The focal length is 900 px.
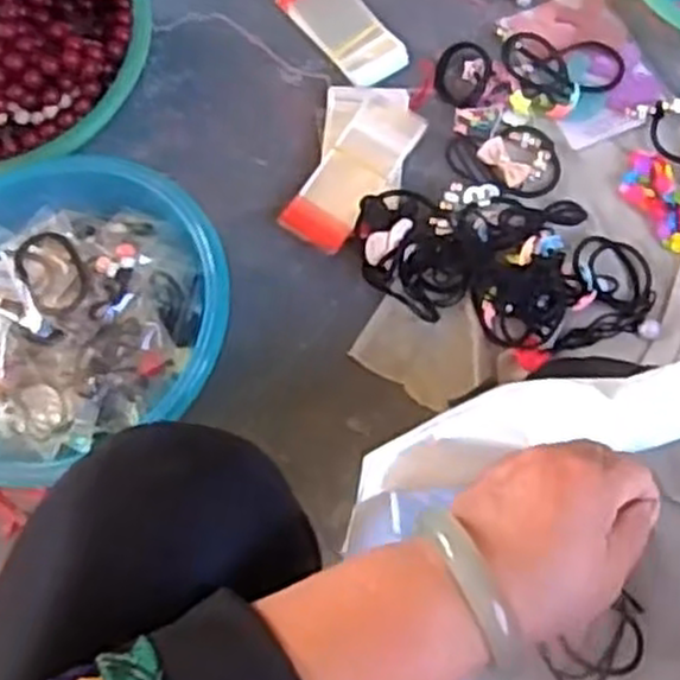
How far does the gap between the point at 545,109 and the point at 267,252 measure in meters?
0.245

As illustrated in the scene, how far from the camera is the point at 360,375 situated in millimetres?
670

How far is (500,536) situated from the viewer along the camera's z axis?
1.250 ft

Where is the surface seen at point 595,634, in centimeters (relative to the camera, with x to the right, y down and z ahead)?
(16.3, 18.4, 58.8)

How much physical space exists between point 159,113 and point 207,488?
41.6 cm

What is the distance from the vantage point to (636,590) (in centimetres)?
59.1

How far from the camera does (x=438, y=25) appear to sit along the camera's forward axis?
0.730 meters

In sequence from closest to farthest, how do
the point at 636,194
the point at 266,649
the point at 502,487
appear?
the point at 266,649 < the point at 502,487 < the point at 636,194

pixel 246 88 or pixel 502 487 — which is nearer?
pixel 502 487

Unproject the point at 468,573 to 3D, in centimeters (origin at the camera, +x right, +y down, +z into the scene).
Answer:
(5.2, 9.2, 37.5)

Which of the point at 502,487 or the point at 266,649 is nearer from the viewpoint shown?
the point at 266,649

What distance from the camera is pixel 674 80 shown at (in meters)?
0.697

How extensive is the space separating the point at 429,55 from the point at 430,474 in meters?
0.398

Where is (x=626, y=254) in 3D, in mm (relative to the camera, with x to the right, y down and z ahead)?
(214, -63, 657)

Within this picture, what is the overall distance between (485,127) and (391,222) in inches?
4.59

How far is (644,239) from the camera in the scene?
2.154 feet

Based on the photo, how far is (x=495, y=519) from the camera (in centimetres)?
38.5

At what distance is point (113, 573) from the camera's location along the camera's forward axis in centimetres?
41.2

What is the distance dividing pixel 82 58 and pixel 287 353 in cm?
26.2

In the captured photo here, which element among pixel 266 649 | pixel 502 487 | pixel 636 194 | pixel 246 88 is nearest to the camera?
pixel 266 649

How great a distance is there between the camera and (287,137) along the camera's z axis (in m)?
0.721

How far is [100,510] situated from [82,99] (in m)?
0.376
